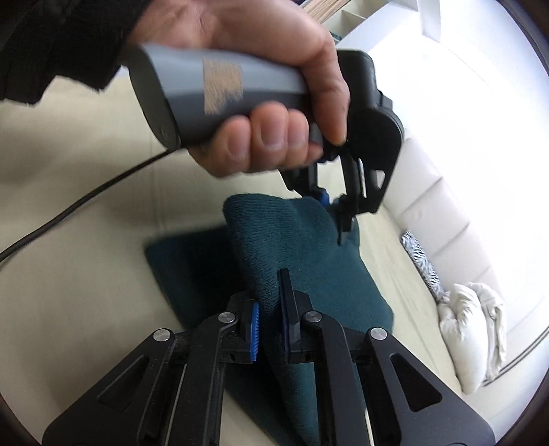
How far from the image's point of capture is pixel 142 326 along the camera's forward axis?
122 mm

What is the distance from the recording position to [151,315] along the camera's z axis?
0.132 metres

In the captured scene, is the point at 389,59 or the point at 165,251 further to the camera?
the point at 389,59

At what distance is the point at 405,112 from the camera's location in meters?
1.536

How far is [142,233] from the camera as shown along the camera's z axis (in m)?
0.169

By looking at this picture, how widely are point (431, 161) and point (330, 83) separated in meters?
1.889

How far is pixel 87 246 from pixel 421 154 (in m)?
2.020

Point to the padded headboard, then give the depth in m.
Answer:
[442,205], 1.300 m

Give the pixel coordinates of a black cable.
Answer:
[79,202]

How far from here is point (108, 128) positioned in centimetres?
20.4

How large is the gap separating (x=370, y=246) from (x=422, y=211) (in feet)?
3.931

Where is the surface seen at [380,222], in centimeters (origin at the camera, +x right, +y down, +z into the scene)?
(58.6, -0.8, 102.9)

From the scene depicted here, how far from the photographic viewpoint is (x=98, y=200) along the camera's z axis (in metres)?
0.151

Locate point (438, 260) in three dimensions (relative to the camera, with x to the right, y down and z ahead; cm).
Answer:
(135.4, 29.1, 129.9)

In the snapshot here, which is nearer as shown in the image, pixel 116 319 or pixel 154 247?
pixel 116 319

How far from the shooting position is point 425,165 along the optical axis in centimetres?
138.9

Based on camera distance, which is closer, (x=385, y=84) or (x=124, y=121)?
(x=124, y=121)

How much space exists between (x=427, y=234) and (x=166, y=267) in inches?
71.04

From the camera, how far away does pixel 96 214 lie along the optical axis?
14.3cm
